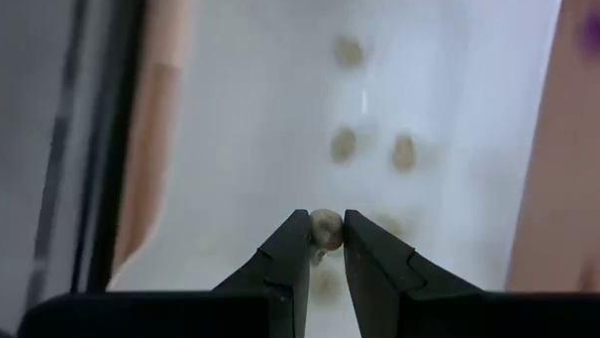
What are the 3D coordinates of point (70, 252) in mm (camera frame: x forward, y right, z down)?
(214, -155, 56)

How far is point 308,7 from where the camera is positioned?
7.22 inches

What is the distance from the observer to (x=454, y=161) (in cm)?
17.0

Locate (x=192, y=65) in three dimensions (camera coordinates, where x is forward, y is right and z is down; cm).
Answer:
(20.7, -7.0, -6.7)

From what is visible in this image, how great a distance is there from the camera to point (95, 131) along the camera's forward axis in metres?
0.208

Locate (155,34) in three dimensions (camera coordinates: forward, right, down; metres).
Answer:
(0.215, -0.097, -0.091)

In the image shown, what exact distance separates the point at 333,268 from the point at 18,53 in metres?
0.300

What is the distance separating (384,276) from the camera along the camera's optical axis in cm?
6.7

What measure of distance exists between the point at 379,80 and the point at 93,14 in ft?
0.657

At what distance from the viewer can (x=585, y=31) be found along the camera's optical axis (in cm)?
15.6

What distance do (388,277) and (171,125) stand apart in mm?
186

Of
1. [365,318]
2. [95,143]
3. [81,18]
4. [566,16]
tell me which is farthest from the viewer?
[81,18]

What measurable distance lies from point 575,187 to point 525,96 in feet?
0.167

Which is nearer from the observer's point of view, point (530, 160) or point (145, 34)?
point (530, 160)

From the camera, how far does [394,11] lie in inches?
6.80

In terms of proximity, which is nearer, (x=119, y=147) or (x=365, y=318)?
(x=365, y=318)

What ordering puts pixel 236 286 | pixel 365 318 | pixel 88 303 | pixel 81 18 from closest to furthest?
pixel 88 303, pixel 236 286, pixel 365 318, pixel 81 18

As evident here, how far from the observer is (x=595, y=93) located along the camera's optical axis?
0.509ft

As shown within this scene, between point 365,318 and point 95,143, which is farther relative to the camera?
point 95,143

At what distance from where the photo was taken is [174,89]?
8.31 inches

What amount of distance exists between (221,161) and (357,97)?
3.60 inches

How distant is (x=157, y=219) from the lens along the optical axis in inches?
8.49

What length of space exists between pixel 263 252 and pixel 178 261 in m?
0.161
